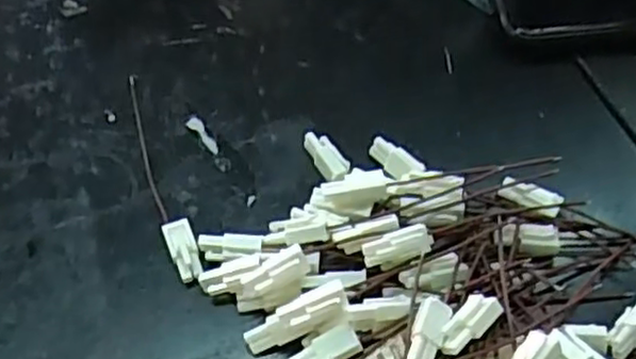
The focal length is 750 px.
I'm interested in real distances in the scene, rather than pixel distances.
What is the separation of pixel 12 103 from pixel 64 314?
107mm

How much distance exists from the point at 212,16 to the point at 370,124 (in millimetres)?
98

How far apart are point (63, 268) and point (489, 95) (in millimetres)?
196

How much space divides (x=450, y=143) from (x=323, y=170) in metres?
0.06

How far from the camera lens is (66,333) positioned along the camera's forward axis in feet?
0.91

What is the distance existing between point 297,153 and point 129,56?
3.78 inches

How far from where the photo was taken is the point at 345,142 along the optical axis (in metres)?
0.32

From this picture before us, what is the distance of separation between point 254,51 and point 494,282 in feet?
0.52

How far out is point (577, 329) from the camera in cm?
27.1

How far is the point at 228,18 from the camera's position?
1.188 ft

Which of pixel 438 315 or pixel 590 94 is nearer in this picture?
pixel 438 315

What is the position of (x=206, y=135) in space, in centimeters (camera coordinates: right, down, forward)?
(-4.8, -1.9, 32.5)

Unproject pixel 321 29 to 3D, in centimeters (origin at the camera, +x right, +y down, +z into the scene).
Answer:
(0.2, -7.1, 35.6)

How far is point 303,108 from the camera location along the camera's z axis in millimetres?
332

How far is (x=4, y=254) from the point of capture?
0.29m

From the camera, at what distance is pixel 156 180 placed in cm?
31.3

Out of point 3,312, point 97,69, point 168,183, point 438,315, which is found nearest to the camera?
point 438,315

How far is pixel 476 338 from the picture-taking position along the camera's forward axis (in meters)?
0.25

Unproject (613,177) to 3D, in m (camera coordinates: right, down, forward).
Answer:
(0.125, -0.001, 0.313)

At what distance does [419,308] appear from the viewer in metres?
0.26

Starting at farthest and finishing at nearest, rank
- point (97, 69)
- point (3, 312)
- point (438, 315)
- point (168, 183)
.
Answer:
point (97, 69) > point (168, 183) > point (3, 312) > point (438, 315)

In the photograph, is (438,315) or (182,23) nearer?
(438,315)

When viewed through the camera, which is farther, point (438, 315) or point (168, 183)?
point (168, 183)
